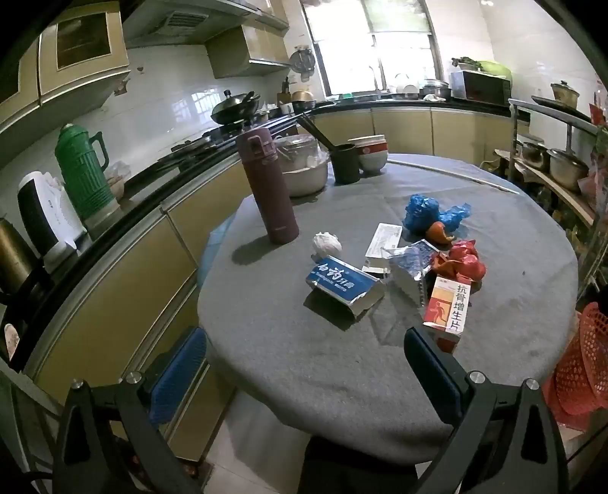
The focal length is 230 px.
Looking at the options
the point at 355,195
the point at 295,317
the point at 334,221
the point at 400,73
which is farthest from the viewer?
the point at 400,73

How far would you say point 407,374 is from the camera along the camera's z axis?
21.7 cm

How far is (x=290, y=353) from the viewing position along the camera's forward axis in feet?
0.90

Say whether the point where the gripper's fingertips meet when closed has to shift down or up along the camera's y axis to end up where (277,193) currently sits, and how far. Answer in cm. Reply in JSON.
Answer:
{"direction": "up", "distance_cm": 15.6}

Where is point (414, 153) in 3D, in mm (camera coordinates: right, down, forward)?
(790, -766, 1405)

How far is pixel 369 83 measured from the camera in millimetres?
1502

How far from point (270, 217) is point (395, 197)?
303 mm

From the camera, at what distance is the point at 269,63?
1.33 m

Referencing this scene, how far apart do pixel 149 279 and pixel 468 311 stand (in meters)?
0.64

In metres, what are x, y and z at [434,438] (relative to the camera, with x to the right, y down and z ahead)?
(0.131, 0.177, 0.153)

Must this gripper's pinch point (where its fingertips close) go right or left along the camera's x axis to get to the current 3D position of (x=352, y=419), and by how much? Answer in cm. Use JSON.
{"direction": "right", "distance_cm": 5.1}

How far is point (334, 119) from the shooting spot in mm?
1462

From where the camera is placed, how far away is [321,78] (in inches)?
65.69

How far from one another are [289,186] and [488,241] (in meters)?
0.49

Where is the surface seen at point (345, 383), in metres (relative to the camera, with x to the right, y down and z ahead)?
(0.047, 0.134, 0.228)

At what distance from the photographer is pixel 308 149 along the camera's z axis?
55.0 cm

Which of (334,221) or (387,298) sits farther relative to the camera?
(334,221)

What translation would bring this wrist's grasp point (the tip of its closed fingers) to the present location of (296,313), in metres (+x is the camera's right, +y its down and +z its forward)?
(-0.009, 0.039, 0.191)

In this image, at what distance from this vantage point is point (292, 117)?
1.14m

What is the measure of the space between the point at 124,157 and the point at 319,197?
3.168 ft

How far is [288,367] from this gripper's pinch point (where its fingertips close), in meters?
0.16

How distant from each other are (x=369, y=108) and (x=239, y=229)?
139.3cm

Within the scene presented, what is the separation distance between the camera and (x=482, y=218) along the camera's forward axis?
1.244 feet

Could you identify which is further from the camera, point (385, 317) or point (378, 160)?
point (378, 160)

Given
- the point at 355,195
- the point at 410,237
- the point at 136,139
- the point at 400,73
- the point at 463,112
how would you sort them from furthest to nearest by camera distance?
the point at 400,73 → the point at 463,112 → the point at 136,139 → the point at 355,195 → the point at 410,237

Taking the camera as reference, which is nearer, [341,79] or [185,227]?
[185,227]

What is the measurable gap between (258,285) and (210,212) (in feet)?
1.33
